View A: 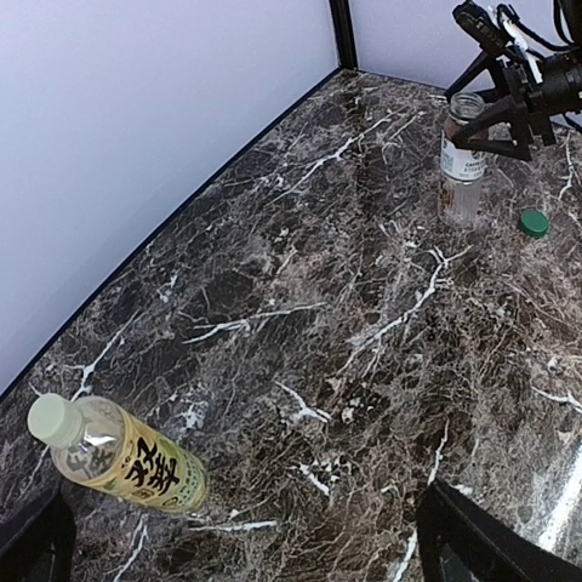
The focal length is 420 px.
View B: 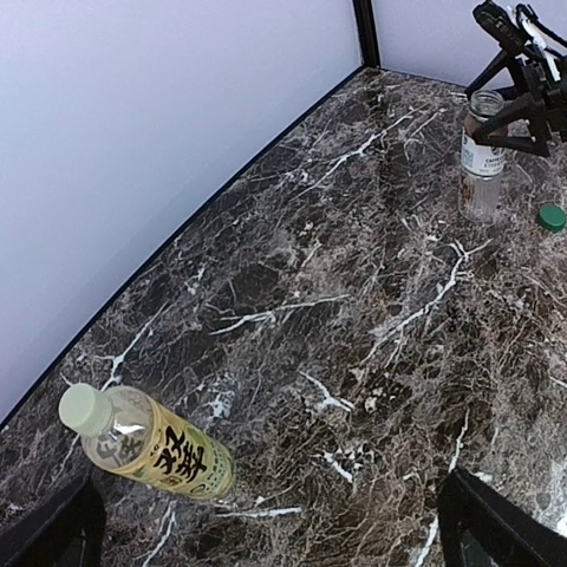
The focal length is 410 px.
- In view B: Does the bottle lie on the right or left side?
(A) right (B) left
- B
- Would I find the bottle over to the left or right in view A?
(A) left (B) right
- A
